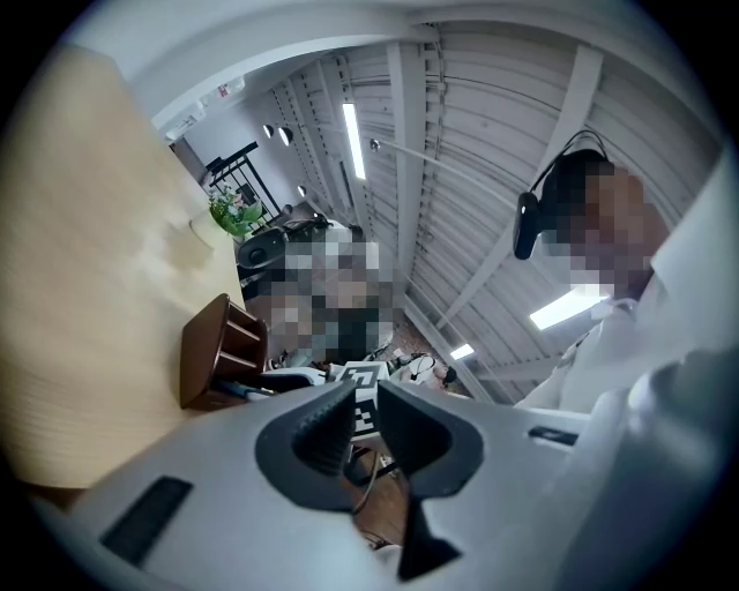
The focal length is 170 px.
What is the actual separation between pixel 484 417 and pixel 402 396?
0.04 meters

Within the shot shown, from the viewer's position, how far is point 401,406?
8.2 cm

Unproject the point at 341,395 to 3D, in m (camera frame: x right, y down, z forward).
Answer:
(-0.015, 0.055, 0.087)

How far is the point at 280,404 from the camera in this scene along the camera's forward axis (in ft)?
0.22

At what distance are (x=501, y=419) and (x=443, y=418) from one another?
0.93 inches

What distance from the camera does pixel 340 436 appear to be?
0.286ft

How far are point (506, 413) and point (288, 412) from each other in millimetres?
94

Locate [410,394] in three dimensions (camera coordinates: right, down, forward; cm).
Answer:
(2.2, 5.3, 8.4)

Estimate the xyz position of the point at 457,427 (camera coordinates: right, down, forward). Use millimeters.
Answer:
(34, 50, 53)

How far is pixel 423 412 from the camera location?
68 millimetres

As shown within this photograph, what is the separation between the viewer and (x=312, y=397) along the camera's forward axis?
3.07 inches

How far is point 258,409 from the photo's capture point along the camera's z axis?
6.2 centimetres

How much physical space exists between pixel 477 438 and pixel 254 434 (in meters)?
0.08

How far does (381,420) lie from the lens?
10.0 cm

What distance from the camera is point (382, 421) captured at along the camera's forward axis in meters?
0.10

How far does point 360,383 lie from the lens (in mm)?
199
